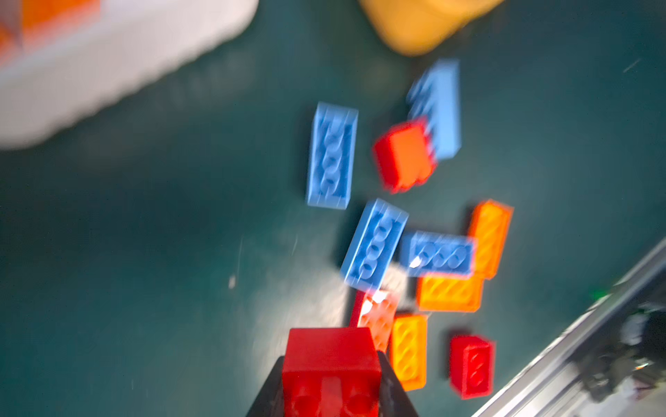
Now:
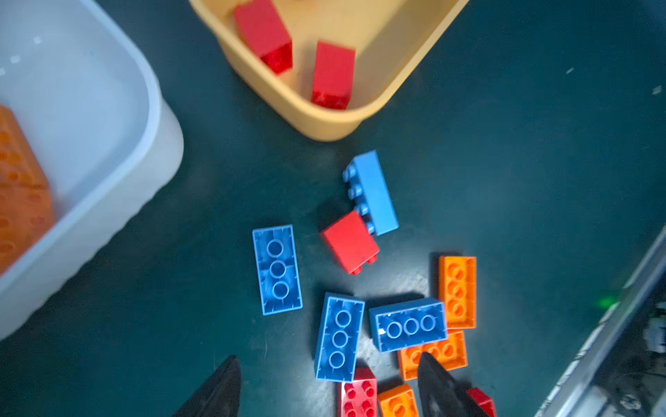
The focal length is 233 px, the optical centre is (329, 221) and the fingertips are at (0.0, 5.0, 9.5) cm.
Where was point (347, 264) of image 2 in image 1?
[402, 175]
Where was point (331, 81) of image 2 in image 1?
out of view
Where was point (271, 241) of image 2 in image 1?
[329, 134]
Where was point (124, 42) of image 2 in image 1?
out of view
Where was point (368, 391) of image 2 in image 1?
[388, 307]
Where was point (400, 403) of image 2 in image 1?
[410, 329]
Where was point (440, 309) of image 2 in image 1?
[468, 250]
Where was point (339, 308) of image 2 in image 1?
[379, 221]
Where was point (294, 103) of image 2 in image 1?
out of view
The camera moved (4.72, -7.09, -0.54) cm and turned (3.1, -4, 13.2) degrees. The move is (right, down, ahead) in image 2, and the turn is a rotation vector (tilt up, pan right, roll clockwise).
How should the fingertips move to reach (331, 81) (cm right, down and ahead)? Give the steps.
Match in image 1: out of view, so can't triangulate
Depth ≈ 19.0 cm
Right of the camera ≈ 0.2 cm
Down from the camera ≈ -10.7 cm
From the fingertips = (right, down, depth) - fingertips = (0.2, -10.7, 19.0) - (0.0, 5.0, 9.5) = (0.2, -15.7, 9.5) cm
Between the fingers? no
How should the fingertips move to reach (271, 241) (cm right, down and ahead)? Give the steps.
Match in image 1: (329, 134)
Lens distortion: small
Corrected for the turn = (329, 134) rotated by (-3.1, 4, -13.2) degrees = (327, 148)
Disparity in y = 148 - 241 = -93 px
Pixels from centre = 148 - 221 = -73 px
Depth = (focal length · move down - pixels from centre · move ahead) / disparity = (233 · (-7.09) - (-73) · (-0.54)) / (-93) = (-1651.97 - 39.42) / (-93) = -1691.39 / (-93) = 18.2 cm
Right of the camera = (x - centre x) · depth / focal length = (271 - 329) · 18.2 / 233 = -4.5 cm
Down from the camera = (y - centre y) · depth / focal length = (241 - 221) · 18.2 / 233 = 1.6 cm
From the fingertips = (right, down, depth) - fingertips = (-4.5, 1.6, 18.2) - (0.0, 5.0, 9.5) = (-4.5, -3.4, 8.7) cm
Between the fingers? no
